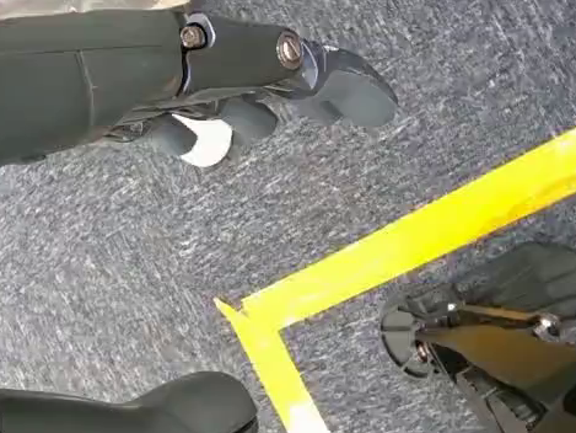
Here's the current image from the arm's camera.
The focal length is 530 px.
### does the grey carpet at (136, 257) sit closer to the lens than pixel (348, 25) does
No.

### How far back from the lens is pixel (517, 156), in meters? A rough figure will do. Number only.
0.61

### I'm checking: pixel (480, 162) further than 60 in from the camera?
No.

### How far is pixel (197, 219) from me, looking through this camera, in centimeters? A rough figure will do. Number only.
77

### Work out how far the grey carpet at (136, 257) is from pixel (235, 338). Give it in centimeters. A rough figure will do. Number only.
20

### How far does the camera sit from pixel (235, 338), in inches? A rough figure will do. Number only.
30

